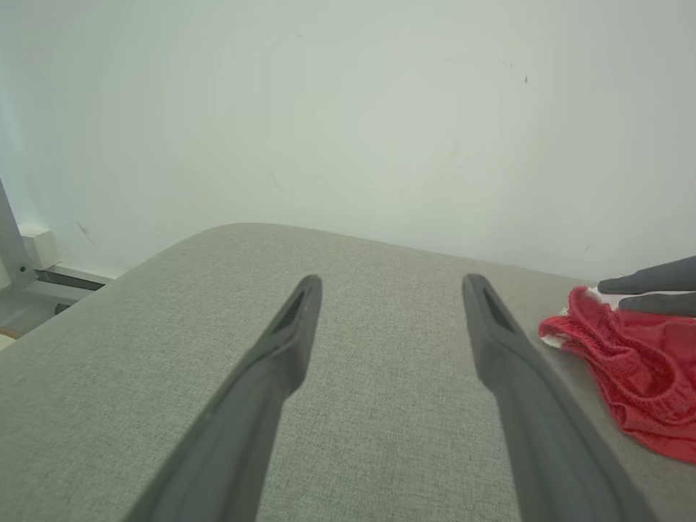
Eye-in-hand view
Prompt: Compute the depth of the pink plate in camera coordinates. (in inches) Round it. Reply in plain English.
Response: I don't see any pink plate in this image.

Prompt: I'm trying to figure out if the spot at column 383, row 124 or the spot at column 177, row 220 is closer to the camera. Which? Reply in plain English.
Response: That would be the spot at column 383, row 124.

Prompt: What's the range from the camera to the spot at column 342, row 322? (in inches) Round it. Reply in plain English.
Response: Around 12 in.

